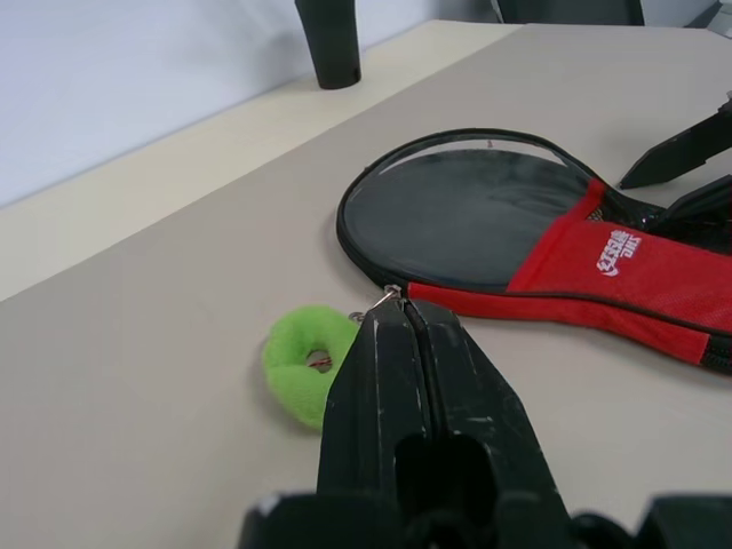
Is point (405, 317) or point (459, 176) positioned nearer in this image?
point (405, 317)

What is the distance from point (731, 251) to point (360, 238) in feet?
0.678

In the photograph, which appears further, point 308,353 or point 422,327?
point 308,353

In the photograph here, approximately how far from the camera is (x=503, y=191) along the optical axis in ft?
1.028

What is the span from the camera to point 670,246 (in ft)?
0.750

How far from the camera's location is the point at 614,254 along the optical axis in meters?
0.235

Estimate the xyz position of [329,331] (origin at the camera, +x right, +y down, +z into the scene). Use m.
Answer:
(-0.018, 0.028, 0.231)

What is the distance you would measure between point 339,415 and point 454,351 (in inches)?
0.81

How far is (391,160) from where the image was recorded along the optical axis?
0.364 meters

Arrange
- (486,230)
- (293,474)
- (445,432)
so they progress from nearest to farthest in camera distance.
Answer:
1. (445,432)
2. (293,474)
3. (486,230)

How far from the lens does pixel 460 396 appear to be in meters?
0.064

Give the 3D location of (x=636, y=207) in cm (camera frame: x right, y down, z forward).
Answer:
(16.5, -4.2, 27.3)

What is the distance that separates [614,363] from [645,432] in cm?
3.6

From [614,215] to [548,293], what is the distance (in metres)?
0.090

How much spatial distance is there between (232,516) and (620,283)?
0.690 feet

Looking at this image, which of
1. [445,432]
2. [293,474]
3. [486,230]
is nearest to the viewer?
[445,432]

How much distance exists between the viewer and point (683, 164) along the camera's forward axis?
0.292 metres

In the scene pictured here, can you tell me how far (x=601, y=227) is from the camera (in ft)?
0.822

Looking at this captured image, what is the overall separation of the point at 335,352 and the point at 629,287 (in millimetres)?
148

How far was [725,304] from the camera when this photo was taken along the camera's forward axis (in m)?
0.200

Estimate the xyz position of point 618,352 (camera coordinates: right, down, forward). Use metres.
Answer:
(0.123, 0.037, 0.218)

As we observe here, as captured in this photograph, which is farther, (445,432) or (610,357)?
(610,357)

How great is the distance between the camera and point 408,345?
73mm
